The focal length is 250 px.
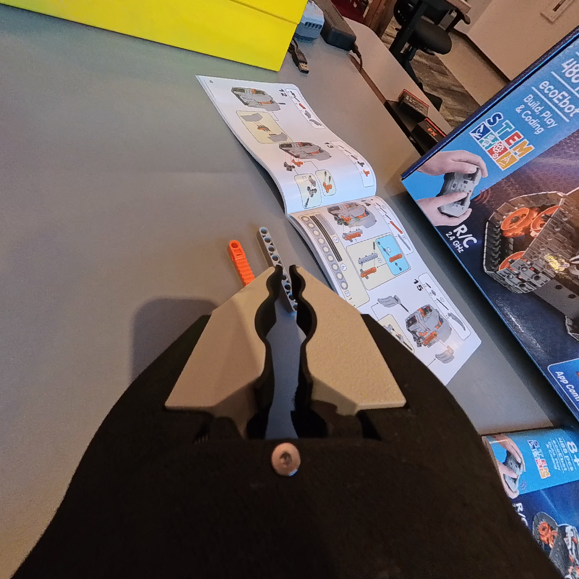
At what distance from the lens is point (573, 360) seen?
204 millimetres

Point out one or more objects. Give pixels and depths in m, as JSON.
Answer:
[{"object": "plain cream wall", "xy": [510, 34], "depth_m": 4.840}, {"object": "table", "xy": [92, 155], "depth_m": 0.169}, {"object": "black office chair", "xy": [430, 37], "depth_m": 2.034}]

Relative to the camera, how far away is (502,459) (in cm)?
18.2

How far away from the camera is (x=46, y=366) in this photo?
11.5 cm

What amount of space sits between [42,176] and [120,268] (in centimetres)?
7.7

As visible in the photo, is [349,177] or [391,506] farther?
[349,177]

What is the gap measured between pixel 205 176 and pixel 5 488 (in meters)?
0.202

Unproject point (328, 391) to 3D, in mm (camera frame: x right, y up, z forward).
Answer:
(11, -28, 68)

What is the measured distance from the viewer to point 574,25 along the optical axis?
4250 millimetres

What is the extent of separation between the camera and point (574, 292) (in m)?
0.198

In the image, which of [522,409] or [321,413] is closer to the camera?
[321,413]

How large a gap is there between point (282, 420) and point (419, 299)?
0.544ft

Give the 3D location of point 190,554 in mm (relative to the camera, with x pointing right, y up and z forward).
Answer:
(-16, -42, 39)

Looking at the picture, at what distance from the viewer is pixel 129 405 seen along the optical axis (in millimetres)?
65

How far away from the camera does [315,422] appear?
14.9cm

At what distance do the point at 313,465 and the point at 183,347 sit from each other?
5.4cm

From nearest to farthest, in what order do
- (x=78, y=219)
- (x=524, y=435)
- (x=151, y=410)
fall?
1. (x=151, y=410)
2. (x=78, y=219)
3. (x=524, y=435)

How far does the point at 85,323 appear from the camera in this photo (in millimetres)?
127
